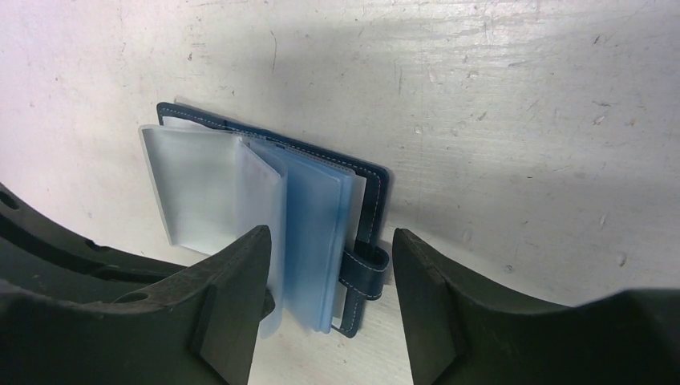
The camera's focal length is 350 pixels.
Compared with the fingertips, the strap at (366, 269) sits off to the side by 0.7 in to the right.
